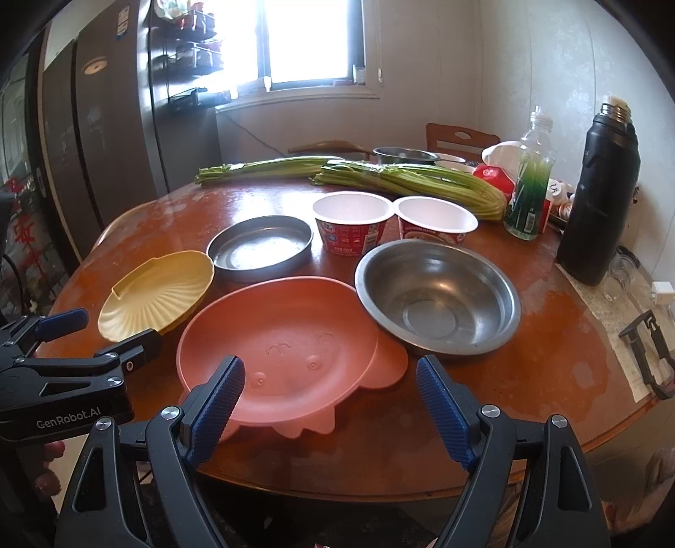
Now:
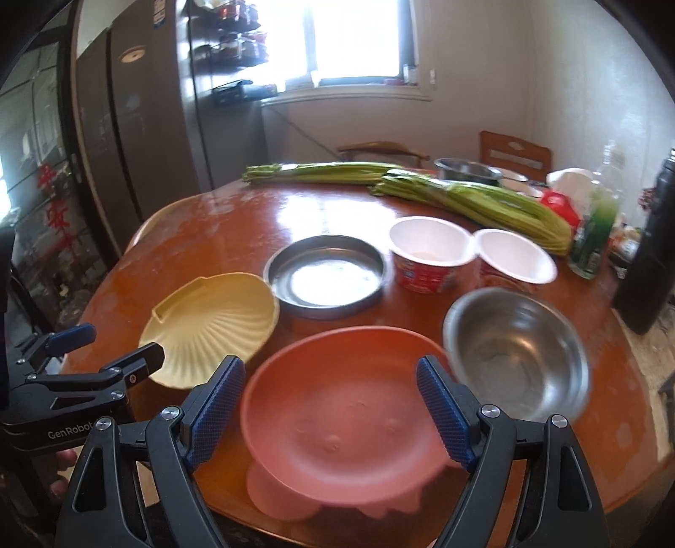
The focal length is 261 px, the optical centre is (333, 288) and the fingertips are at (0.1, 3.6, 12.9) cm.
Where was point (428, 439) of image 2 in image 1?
[344, 366]
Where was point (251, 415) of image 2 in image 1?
[184, 359]
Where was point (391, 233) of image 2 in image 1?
[315, 205]
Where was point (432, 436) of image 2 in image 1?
[348, 364]
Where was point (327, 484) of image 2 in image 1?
[251, 412]
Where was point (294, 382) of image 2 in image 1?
[223, 329]
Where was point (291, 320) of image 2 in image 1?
[227, 285]
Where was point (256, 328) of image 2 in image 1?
[197, 294]
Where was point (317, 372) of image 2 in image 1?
[243, 319]
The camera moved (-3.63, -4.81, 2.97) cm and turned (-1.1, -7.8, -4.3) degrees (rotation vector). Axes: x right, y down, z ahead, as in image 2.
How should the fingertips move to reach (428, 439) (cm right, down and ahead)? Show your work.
In image 1: (344, 366)
Lens distortion: too large to triangulate
Depth by eye ≈ 14.6 cm
Right of the camera ≈ 6.4 cm
Down from the camera ≈ 10.2 cm
Offset = (right, down, depth) − fingertips = (6.4, 10.2, 14.6) − (0.1, 3.6, 12.9) = (6.3, 6.6, 1.7) cm
Would the fingertips close on that exact spot? no
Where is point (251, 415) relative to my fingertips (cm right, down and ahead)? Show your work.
In image 1: (184, 359)
Lens distortion: too large to triangulate
Depth by eye ≈ 15.5 cm
Right of the camera ≈ -5.5 cm
Down from the camera ≈ 8.6 cm
Offset = (right, down, depth) − fingertips = (-5.5, 8.6, 15.5) − (0.1, 3.6, 12.9) = (-5.6, 5.0, 2.6) cm
Would the fingertips close on that exact spot? no
